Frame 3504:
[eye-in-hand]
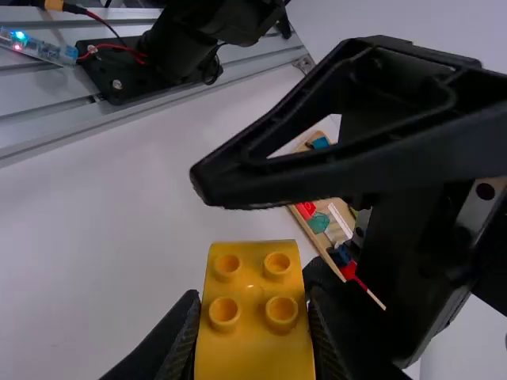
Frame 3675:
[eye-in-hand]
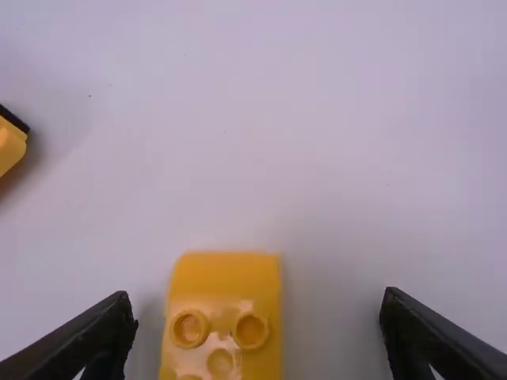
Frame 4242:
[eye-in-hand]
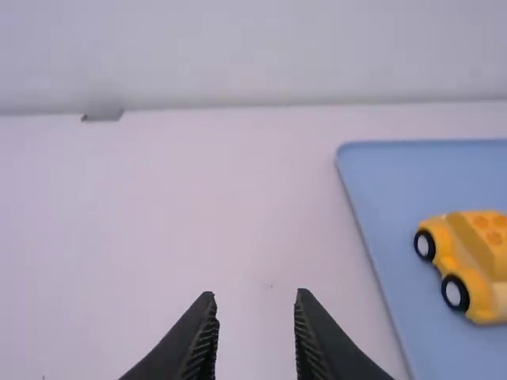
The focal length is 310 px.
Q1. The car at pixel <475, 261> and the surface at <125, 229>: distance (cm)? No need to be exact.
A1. 32 cm

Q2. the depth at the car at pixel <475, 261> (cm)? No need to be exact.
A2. 24 cm

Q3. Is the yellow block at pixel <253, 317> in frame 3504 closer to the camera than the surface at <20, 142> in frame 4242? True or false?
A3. True

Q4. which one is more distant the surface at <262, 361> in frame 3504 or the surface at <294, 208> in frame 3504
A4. The surface at <294, 208> in frame 3504

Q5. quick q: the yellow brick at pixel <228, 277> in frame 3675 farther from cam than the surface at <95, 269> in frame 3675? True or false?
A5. False

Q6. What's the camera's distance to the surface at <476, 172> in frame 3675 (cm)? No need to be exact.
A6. 11 cm

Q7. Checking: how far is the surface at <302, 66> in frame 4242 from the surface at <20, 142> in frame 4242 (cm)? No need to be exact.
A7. 45 cm

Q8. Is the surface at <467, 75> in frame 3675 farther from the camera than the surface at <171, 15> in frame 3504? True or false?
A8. False

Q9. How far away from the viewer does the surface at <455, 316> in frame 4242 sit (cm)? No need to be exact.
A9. 24 cm

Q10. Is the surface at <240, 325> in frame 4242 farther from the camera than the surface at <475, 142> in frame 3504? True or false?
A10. True

